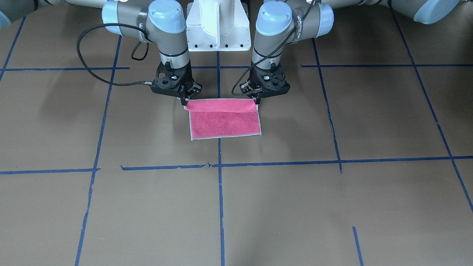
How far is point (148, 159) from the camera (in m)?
0.831
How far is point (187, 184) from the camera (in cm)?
80.6
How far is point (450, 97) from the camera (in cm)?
98.2
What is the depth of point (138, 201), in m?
0.778
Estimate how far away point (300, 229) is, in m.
0.761
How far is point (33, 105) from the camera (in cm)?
89.0
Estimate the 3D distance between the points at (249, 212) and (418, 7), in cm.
75.1
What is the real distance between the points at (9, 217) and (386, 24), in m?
1.564
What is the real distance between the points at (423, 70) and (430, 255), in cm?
70.0
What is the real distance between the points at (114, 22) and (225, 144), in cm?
46.9
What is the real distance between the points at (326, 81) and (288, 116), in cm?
23.1
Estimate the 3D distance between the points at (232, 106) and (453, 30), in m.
1.079
